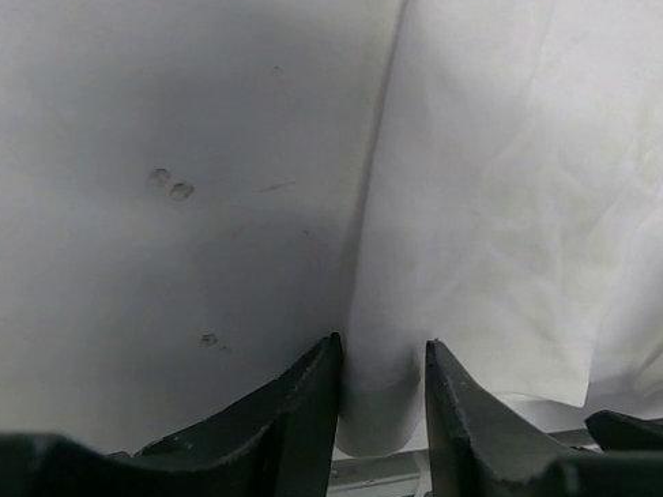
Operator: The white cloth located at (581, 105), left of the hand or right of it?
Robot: right
